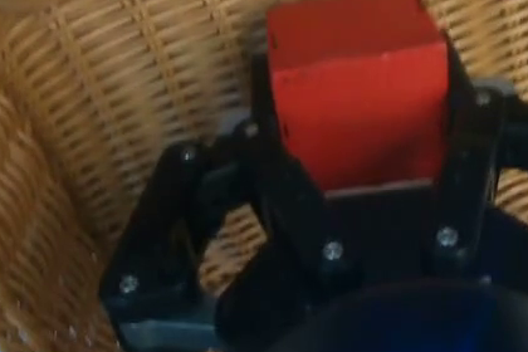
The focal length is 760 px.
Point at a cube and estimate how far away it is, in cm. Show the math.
Position in the image: (357, 86)
Endpoints: (274, 103), (449, 77)
Apparent size = √((449 - 274)² + (103 - 77)²) = 177 px
Physical size ≈ 4.5 cm
Depth = focal length · physical size / apparent size = 760 · 4.5 / 177 = 19.3 cm
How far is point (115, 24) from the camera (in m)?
0.259
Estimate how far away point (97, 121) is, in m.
0.275
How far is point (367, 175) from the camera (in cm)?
21.1
